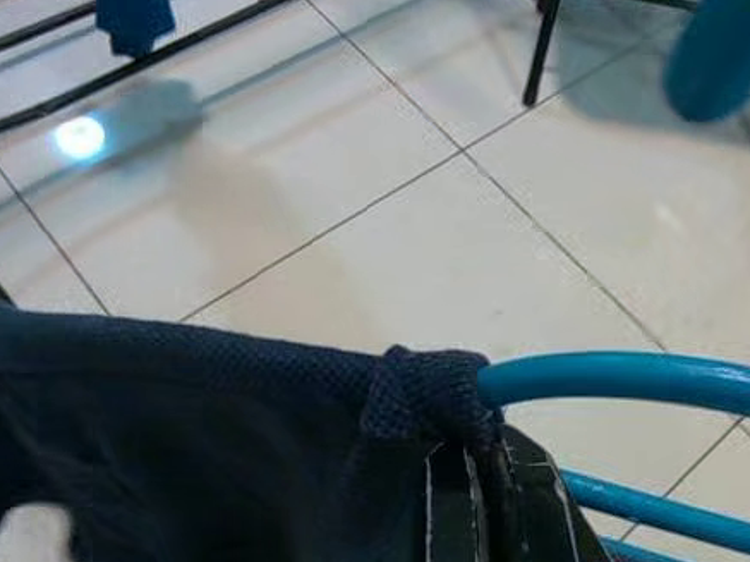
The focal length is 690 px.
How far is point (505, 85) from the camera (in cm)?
107.4
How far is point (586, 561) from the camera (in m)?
0.076
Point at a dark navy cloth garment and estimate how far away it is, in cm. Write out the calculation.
Position in the image: (134, 16)
Endpoints: (96, 7), (170, 7)
Apparent size = 170 - 96 = 74 px
Actual size: about 8.5 cm
Distance = focal length * actual size / apparent size = 690 * 8.5 / 74 = 79.3 cm
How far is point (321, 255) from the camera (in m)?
0.905
